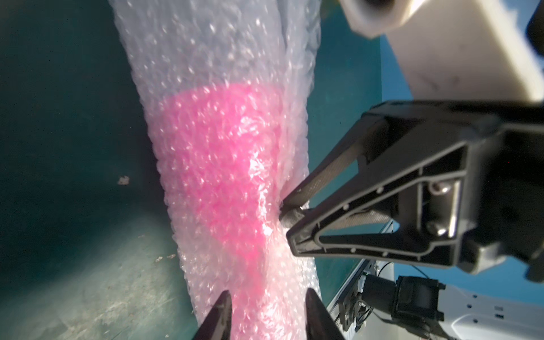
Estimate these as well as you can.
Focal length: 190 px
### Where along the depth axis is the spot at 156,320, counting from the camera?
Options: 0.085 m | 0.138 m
0.138 m

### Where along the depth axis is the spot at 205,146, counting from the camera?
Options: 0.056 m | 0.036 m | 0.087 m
0.087 m

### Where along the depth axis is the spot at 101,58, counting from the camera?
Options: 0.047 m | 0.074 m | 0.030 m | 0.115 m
0.115 m

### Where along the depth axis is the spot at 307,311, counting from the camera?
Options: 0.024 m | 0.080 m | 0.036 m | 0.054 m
0.080 m

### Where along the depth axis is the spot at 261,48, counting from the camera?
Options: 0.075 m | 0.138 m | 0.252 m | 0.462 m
0.075 m

